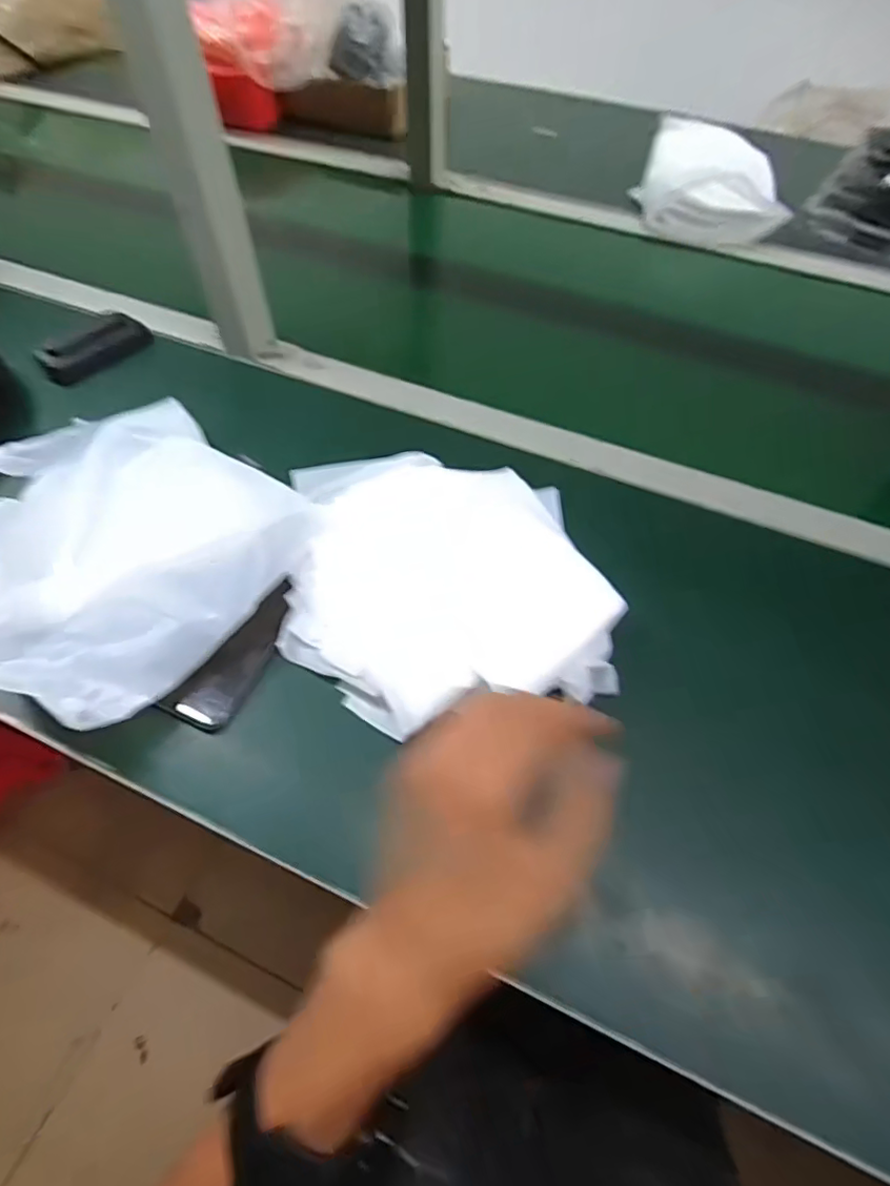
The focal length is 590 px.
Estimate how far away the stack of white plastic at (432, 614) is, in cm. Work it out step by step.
Edge pixels: (289, 605), (627, 605)
Real size ≈ 25.4 cm
Size in the image = 627 - 289 = 338 px
Depth = focal length × real size / size in the image = 590 × 25.4 / 338 = 44.3 cm
